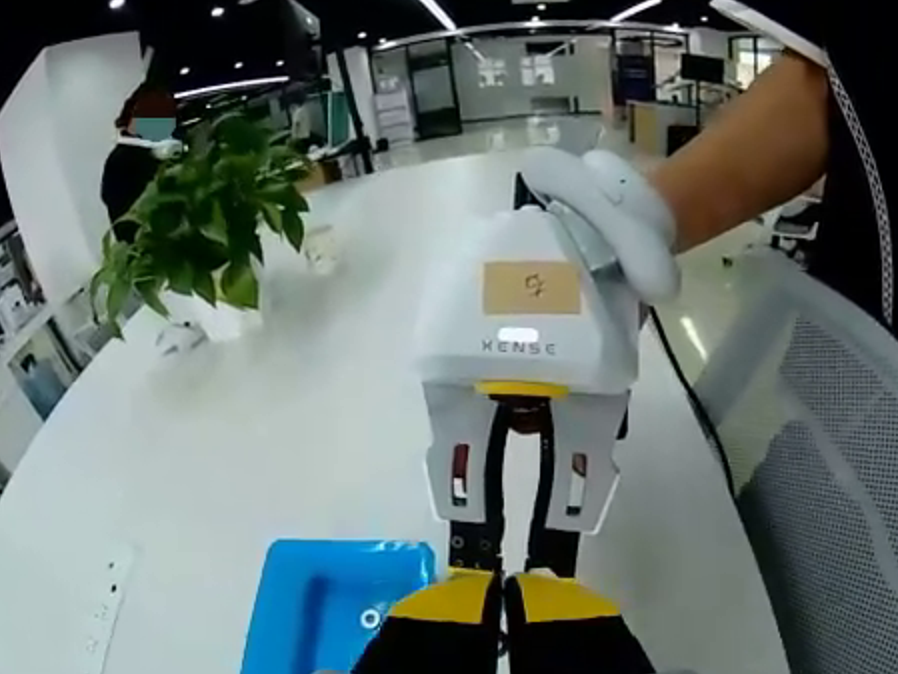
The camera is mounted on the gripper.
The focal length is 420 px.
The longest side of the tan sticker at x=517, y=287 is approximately 2.5 cm.
